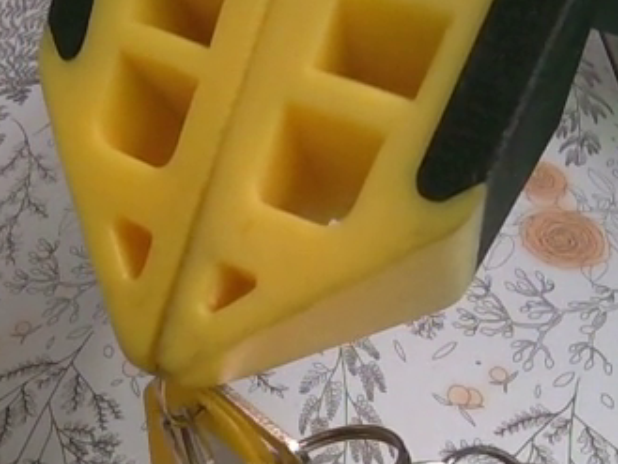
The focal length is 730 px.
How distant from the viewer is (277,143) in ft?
0.241

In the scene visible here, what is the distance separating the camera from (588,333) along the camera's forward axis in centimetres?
32.4

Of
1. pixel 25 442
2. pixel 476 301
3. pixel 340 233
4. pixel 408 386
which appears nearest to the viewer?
pixel 340 233

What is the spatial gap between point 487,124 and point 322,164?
1.9 centimetres

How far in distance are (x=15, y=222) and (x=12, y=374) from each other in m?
0.092

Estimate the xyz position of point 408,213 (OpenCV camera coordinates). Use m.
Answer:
(0.009, -0.002, 0.068)

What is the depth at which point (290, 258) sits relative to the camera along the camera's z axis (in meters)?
0.072

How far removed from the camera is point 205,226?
2.93 inches

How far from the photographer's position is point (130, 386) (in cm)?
29.2

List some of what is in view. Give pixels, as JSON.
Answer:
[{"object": "yellow-headed key", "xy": [243, 444]}]

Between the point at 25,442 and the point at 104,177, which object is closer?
the point at 104,177

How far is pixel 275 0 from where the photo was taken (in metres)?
0.071

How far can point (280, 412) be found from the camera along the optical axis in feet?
0.944

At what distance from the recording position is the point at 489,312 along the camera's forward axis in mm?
329

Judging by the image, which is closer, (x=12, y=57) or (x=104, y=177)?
(x=104, y=177)

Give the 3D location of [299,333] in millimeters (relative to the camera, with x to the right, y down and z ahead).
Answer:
(-1, 11, 78)
